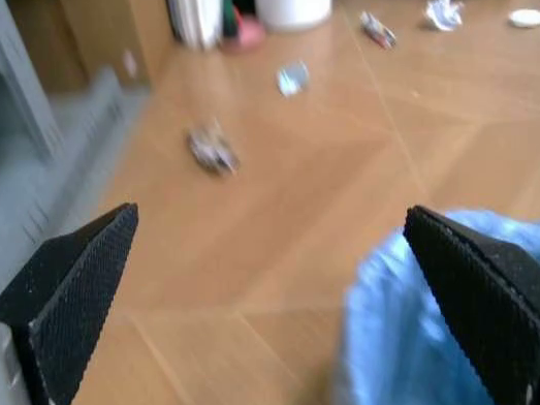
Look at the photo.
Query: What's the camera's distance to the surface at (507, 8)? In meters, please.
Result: approximately 1.263 m
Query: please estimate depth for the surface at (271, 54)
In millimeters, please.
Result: approximately 1258 mm
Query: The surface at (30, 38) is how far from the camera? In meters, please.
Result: approximately 1.079 m
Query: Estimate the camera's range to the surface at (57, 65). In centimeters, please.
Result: approximately 112.0 cm
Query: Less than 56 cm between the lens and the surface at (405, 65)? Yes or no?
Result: no
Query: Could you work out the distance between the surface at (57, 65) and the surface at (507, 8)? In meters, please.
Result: approximately 1.603 m
